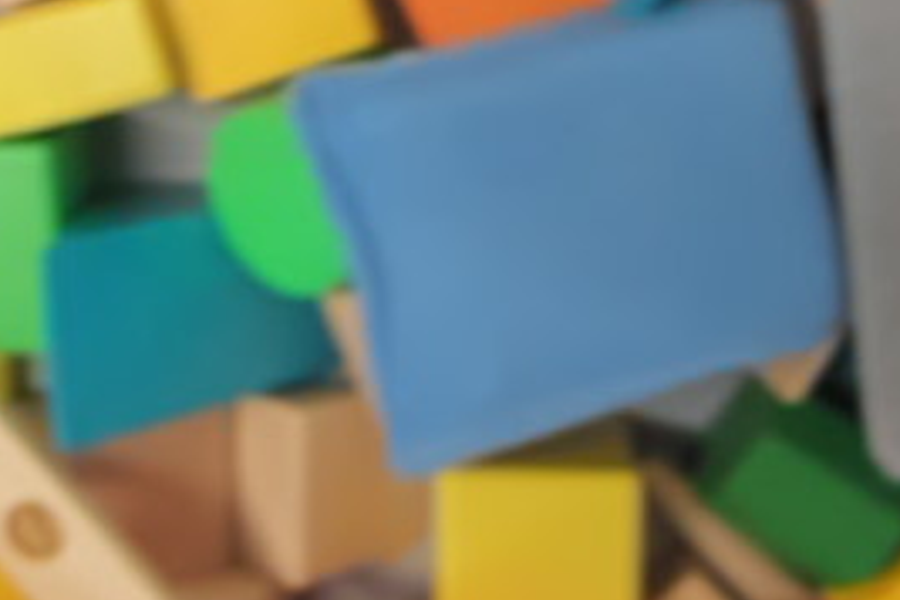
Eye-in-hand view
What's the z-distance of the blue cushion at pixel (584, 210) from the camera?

0.317 m

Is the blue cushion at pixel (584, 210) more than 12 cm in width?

nope

